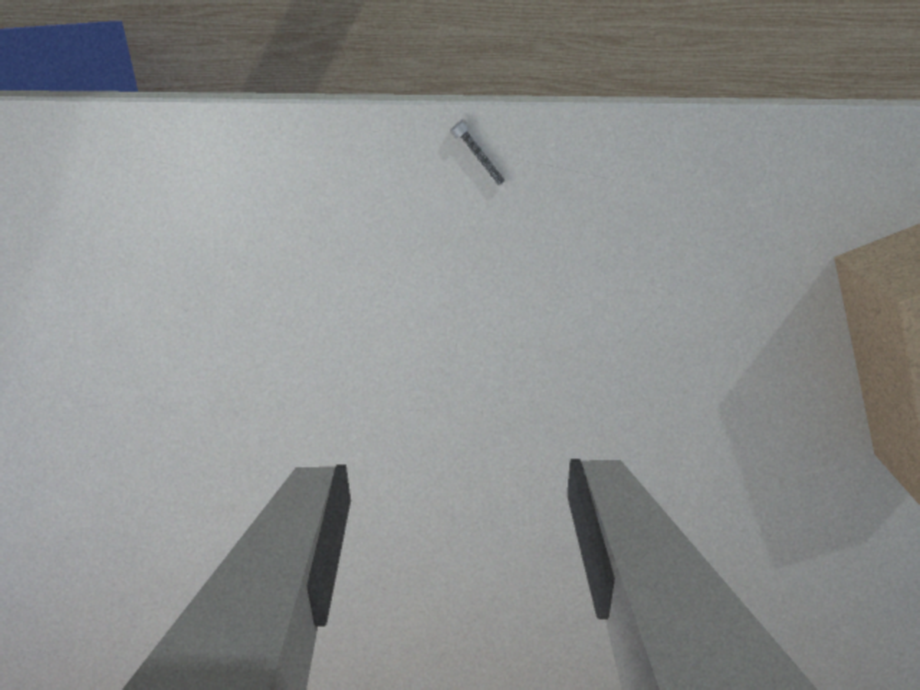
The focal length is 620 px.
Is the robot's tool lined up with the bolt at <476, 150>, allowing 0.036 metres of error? Yes
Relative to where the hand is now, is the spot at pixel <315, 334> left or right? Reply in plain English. Left, I think.
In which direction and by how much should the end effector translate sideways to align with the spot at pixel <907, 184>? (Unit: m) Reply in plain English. That's 0.288 metres to the right.
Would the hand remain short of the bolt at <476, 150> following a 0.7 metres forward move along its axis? No
